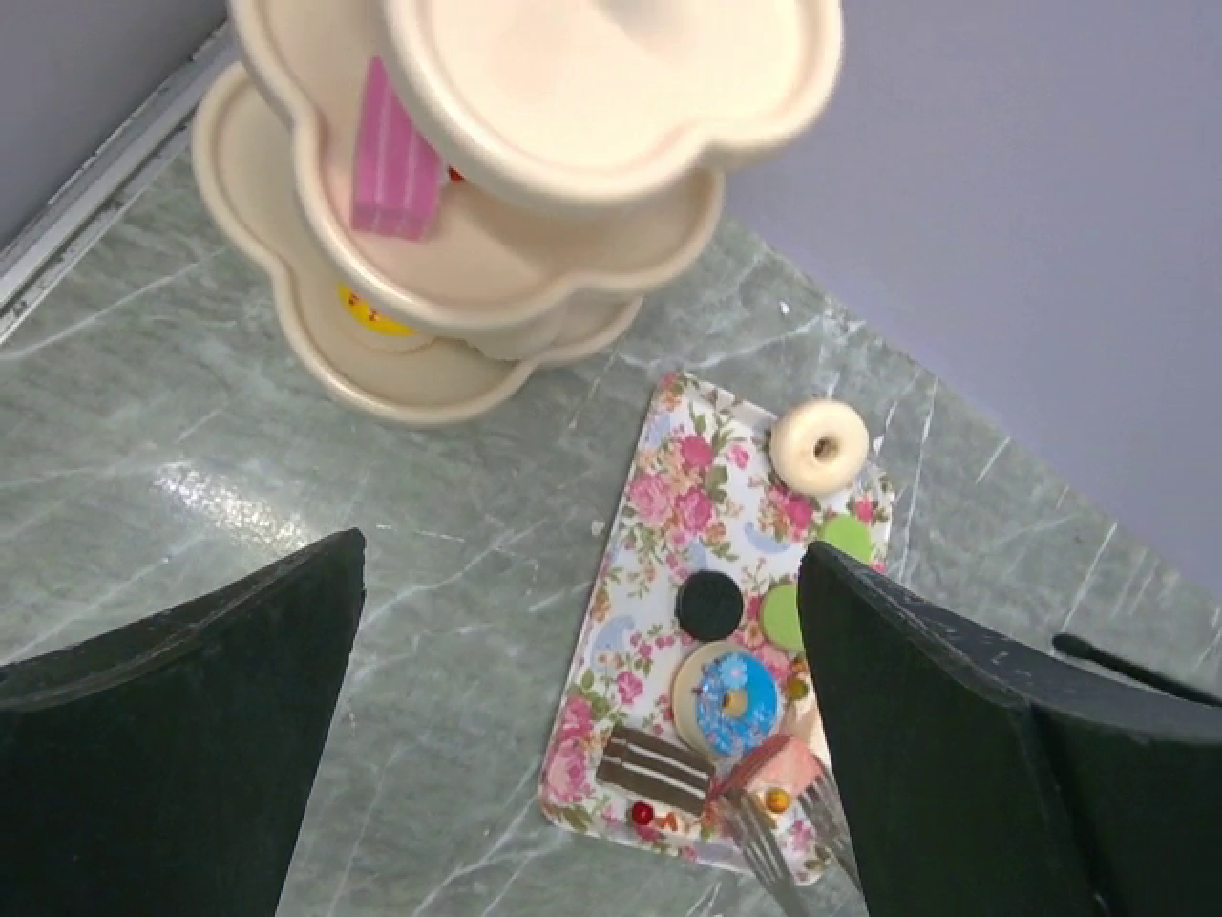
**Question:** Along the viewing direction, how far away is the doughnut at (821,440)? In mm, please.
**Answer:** 534 millimeters

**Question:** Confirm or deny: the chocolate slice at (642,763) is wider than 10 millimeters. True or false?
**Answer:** true

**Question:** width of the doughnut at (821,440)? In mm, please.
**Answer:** 69 millimeters

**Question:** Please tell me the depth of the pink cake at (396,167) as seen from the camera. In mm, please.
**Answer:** 307 millimeters

